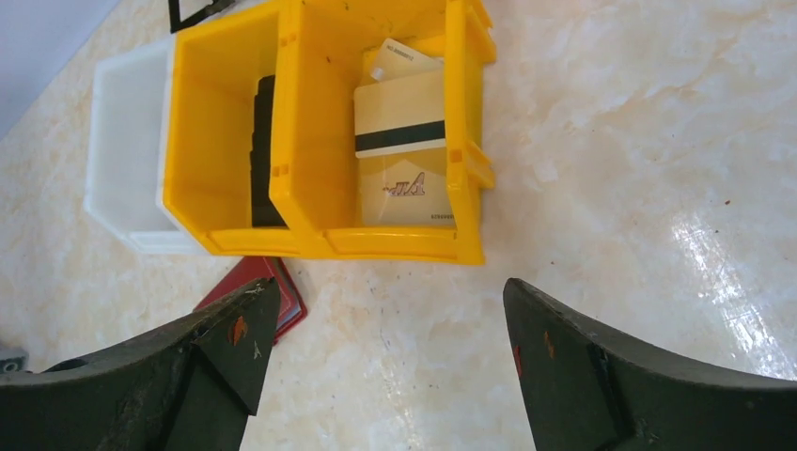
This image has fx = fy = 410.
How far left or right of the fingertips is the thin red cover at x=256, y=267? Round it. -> In the left-right direction, the thin red cover at x=256, y=267 is displaced from the claw by 12 cm left.
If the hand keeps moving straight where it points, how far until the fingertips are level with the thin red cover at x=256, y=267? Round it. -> The axial distance from the jaws to the thin red cover at x=256, y=267 is 12 cm.
